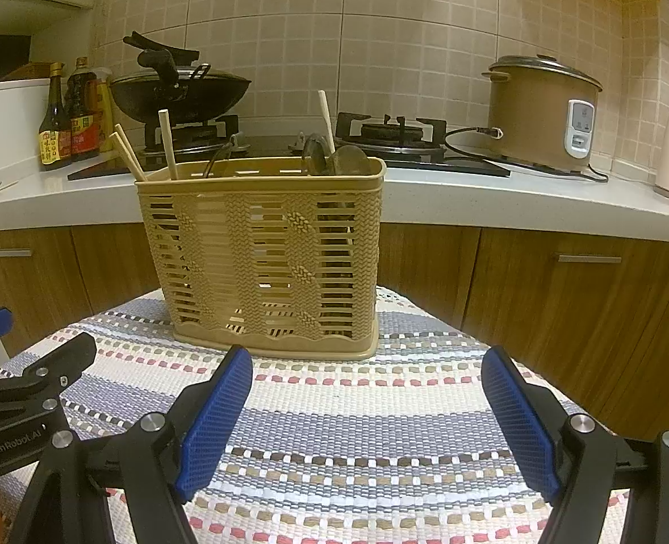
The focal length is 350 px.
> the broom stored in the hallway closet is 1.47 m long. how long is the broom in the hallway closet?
1.47 m
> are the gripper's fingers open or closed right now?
wide open
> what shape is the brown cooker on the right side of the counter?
roughly cylindrical
> In terms of distance to the camera, which is greater: the point at (306,449) or the point at (663,340)?
The point at (663,340)
> Quick one: depth of the point at (141,196)? (in cm)
Around 23.0 cm
> Can you see whether the basket @ (269,258) or the point at (196,439) is farther from the camera?
The basket @ (269,258)
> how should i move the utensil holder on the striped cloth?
keep it upright and lift it steadily so the utensils inside don't fall out.
